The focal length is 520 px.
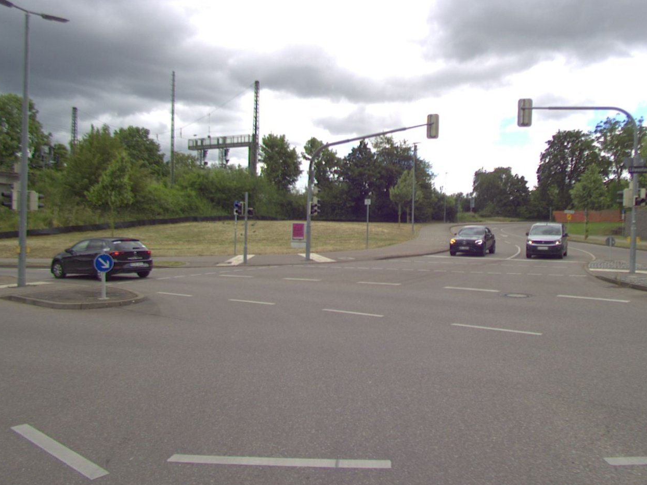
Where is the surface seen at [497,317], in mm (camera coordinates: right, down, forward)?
(3086, 1289, 8937)

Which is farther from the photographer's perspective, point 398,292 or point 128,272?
point 128,272

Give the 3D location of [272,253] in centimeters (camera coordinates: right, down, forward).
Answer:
(-278, 59, 2911)

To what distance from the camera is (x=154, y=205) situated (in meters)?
47.2

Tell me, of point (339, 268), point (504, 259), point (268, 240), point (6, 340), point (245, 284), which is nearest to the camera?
point (6, 340)

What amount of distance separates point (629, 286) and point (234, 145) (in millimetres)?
65985

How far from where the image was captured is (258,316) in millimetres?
10117

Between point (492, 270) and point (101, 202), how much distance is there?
2751 cm

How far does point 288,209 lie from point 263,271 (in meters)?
41.6

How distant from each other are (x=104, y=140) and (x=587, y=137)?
63547 millimetres

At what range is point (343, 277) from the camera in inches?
718

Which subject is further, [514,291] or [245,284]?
[245,284]

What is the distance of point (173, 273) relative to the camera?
71.5ft

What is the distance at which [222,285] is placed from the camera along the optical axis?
1655 centimetres

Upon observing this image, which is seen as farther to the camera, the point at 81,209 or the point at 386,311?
the point at 81,209

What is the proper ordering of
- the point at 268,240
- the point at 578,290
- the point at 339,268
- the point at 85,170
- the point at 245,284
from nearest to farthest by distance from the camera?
the point at 578,290, the point at 245,284, the point at 339,268, the point at 268,240, the point at 85,170

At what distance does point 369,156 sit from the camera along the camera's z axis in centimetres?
7267

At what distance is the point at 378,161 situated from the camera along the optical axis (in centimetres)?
7311

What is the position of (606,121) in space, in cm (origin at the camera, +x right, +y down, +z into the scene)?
(4028, -1674, 7055)

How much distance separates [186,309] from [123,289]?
5478 millimetres

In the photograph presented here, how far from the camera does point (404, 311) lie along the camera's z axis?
1011cm

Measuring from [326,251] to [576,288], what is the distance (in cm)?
1797

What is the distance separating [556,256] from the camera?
2465 cm
